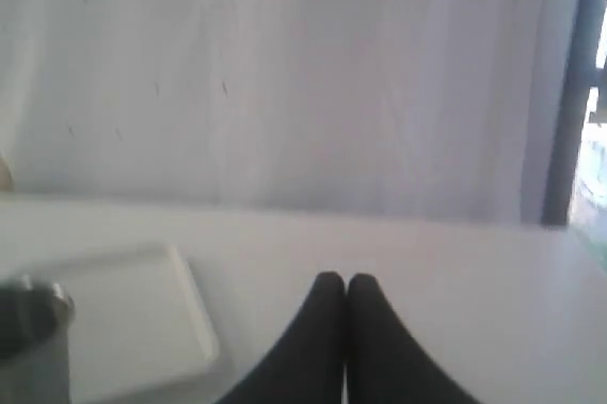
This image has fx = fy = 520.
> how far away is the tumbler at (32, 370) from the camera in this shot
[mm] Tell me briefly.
Somewhere near 281 mm.
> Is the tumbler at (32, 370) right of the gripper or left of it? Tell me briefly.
Left, no doubt.
